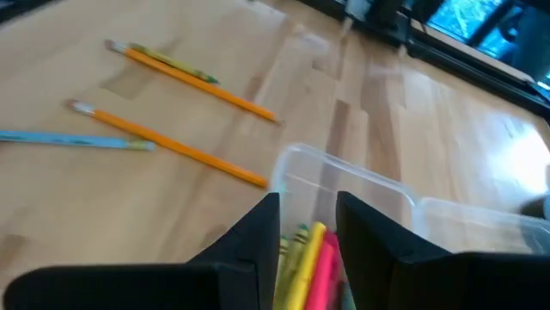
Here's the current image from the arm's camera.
Cutting away the image from the top down, is the pink pen @ (318,295) gone before the blue pencil @ (46,138)?
=> No
Asked to hand over the left-hand one of the two as seen in the picture, which would you give, the blue pencil @ (46,138) or the pink pen @ (318,295)?
=> The blue pencil
If the column index for the pink pen @ (318,295) were accidentally copied from the blue pencil @ (46,138), would it be too small or too large, with columns numbered left to right?
=> Too small
If fog creeps into the image from the bottom edge, which of the blue pencil @ (46,138) or the pink pen @ (318,295) is swallowed first?
=> The pink pen
